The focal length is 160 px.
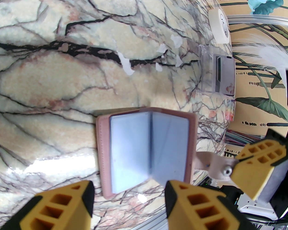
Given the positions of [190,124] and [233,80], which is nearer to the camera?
[190,124]

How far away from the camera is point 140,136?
0.581ft

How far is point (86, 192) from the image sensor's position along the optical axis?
0.073m

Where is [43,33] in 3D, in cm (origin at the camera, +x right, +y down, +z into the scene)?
(-8.2, -6.9, 9.4)

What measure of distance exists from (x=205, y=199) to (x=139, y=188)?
164 mm

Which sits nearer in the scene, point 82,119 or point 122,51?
point 82,119

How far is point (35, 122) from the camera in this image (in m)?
0.103

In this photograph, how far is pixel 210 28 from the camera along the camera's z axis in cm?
35.2

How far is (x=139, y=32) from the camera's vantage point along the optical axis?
0.171m

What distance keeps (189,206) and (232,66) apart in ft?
1.094

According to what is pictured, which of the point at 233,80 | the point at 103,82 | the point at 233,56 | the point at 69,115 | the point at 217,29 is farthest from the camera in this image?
the point at 233,56

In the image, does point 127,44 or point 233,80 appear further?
point 233,80

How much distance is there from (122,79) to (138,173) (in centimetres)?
11.7

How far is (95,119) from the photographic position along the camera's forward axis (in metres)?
0.146

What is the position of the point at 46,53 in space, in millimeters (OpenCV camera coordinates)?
(-79, -51, 101)

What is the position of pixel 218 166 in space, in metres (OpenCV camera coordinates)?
(0.066, 0.045, 0.117)

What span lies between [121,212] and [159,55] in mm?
233

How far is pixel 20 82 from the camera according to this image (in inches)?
3.48

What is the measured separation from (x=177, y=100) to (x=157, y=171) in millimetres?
118

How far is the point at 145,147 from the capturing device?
185mm

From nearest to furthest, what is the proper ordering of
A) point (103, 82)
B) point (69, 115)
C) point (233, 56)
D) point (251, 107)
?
point (69, 115)
point (103, 82)
point (251, 107)
point (233, 56)

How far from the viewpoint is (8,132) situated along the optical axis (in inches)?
3.32

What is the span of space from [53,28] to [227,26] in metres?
0.516
